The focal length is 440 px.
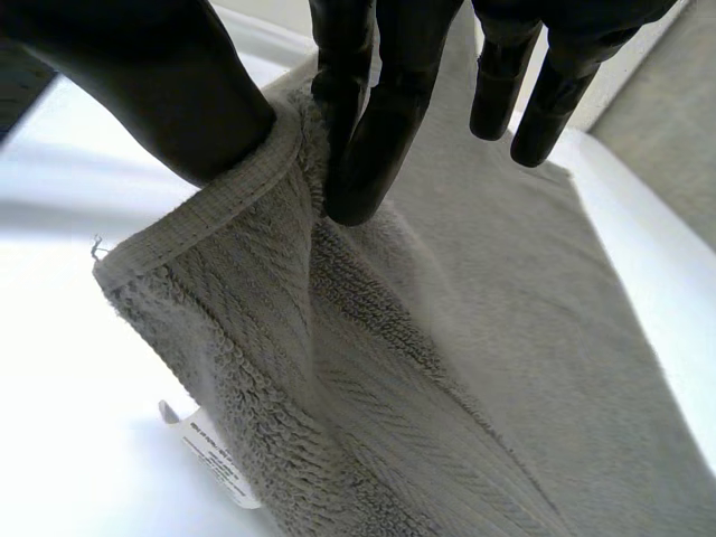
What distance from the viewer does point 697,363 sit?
1.426 feet

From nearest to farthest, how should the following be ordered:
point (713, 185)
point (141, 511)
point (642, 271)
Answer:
point (141, 511) < point (642, 271) < point (713, 185)

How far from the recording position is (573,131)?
93.2cm

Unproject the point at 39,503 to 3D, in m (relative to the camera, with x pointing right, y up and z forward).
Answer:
(-0.140, -0.106, 0.194)

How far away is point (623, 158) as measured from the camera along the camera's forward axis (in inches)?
34.94

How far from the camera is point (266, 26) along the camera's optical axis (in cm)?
78.1

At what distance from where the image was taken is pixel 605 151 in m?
0.91

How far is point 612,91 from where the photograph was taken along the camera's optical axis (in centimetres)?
89.6

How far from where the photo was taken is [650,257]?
1.935 feet

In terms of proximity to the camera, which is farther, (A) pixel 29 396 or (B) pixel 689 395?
(B) pixel 689 395

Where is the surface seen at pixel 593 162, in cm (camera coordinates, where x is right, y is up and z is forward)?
(44.4, 19.0, 81.3)

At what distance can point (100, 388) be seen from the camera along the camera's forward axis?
0.780 feet

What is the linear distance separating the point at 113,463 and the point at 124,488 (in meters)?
0.01

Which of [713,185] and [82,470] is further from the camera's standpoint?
[713,185]

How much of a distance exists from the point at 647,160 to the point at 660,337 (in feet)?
1.79

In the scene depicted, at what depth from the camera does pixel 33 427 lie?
21.4 centimetres

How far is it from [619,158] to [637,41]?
8.51 inches

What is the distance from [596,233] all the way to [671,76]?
1.561 feet

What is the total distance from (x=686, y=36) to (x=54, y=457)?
1094mm

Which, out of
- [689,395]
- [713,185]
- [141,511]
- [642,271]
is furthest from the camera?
[713,185]

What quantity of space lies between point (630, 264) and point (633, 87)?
54.7 centimetres

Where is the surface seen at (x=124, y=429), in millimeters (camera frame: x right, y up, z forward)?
(-119, -85, 226)
